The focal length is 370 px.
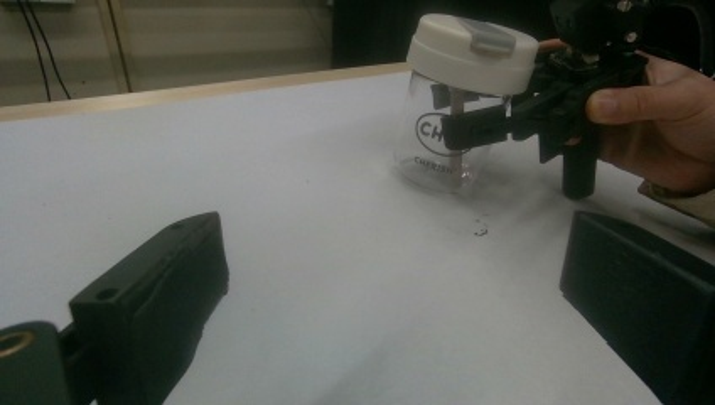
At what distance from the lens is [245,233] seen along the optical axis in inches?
8.78

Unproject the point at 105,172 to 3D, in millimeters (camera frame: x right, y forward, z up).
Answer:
(-178, 256, 21)

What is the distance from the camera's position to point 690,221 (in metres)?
0.302

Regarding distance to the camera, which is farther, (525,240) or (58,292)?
(525,240)

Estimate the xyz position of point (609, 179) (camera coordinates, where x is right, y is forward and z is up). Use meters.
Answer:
(0.240, 0.346, 0.022)

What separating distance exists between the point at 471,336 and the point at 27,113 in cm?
39.4

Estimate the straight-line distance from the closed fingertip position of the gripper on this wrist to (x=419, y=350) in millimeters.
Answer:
88

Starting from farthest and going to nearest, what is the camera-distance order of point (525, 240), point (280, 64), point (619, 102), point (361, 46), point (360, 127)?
point (280, 64), point (361, 46), point (360, 127), point (525, 240), point (619, 102)

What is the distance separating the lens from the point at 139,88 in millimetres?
1313

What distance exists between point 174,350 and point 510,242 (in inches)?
8.97

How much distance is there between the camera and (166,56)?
132.3 cm

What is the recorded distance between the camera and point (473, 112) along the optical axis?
235 millimetres

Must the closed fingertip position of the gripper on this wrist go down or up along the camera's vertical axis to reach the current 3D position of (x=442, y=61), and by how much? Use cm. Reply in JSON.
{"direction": "up", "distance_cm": 9.6}

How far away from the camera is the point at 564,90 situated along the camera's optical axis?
0.227 metres

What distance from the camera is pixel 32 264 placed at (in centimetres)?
18.5

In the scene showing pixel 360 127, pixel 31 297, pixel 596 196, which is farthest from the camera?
pixel 360 127

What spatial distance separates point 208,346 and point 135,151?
0.193 meters

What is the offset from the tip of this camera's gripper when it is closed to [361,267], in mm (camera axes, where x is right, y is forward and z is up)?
(-7, 99, -30)

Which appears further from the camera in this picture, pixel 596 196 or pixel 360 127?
pixel 360 127

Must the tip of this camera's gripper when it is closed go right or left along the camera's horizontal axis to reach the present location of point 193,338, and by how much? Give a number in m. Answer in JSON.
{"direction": "left", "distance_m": 0.043}

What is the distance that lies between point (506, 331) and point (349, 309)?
0.268 feet

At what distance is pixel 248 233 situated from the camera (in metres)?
0.223

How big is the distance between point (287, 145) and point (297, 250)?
133 millimetres

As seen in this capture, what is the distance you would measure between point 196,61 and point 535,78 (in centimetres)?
144.1

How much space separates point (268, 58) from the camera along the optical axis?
1.605 meters

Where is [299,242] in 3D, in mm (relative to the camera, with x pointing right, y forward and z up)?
(-36, 223, -24)

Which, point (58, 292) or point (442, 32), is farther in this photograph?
point (442, 32)
